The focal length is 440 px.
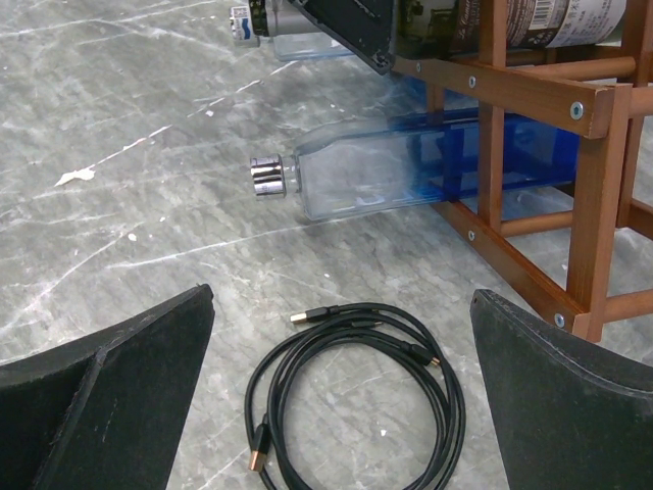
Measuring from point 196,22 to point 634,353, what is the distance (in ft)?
1.78

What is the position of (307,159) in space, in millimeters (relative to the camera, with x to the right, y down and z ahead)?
(-13, -60, 312)

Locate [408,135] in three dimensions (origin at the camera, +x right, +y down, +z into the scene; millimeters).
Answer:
(60, -79, 316)

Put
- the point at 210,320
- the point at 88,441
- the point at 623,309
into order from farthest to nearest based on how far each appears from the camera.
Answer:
the point at 623,309 > the point at 210,320 > the point at 88,441

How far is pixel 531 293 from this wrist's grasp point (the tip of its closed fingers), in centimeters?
14.7

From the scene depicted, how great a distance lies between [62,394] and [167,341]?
4.0 cm

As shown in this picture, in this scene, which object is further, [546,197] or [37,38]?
[37,38]

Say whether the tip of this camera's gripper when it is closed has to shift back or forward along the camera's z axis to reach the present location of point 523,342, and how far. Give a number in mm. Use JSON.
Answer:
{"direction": "back", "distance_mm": 51}

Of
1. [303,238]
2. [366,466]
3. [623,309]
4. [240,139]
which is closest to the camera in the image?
[623,309]

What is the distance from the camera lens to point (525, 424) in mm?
97

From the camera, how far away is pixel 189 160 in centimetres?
42.4

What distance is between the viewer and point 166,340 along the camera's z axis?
0.385 feet

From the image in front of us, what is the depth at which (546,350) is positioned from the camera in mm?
87

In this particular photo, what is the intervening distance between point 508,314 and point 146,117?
421 millimetres

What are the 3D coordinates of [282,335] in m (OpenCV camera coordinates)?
(-0.036, 0.074, 0.366)

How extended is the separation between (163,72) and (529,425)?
1.551 ft

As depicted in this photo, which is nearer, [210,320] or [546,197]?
[210,320]

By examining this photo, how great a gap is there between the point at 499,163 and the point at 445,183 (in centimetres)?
5.4

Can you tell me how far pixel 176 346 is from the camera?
12.3cm

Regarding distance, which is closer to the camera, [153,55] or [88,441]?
[88,441]

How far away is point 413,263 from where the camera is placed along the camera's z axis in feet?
1.28

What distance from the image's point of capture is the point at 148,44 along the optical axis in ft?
1.55

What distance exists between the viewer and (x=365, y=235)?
0.40 metres

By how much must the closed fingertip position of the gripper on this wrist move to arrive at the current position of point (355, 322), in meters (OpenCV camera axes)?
(0.020, 0.045, 0.215)

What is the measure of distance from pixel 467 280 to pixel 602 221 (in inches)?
7.87

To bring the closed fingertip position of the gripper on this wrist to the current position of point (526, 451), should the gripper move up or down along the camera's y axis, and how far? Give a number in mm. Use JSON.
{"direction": "down", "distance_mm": 29}

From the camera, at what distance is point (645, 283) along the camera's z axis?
1.271ft
